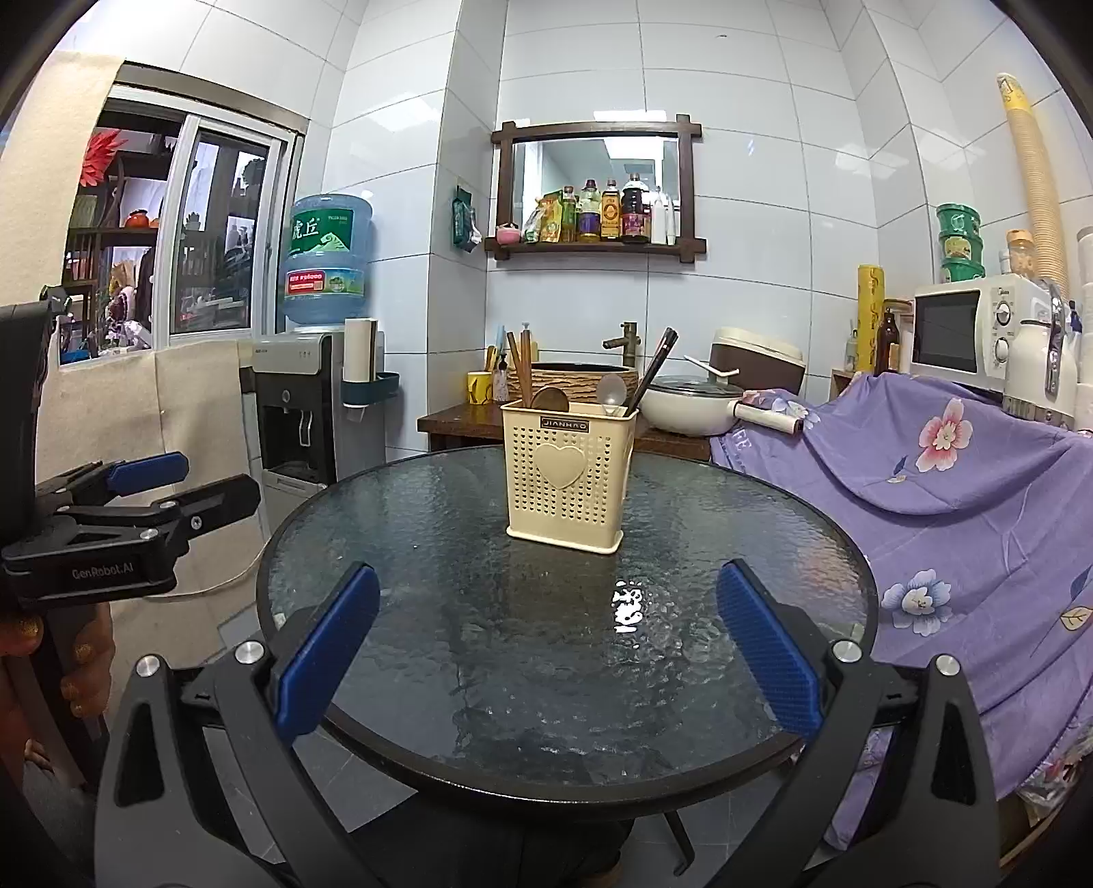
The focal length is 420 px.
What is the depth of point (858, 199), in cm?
103.3
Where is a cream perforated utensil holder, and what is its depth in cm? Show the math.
Location: (565, 478)
Edges: (506, 467), (626, 482)
Apparent size = sqrt((626 - 506)^2 + (482 - 467)^2) = 121 px
True size: about 13.6 cm
Depth = focal length * true size / apparent size = 420 * 13.6 / 121 = 47.2 cm
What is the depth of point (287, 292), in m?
0.994
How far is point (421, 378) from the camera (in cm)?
121.5
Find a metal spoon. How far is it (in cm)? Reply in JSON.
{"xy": [609, 393], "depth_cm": 48.0}
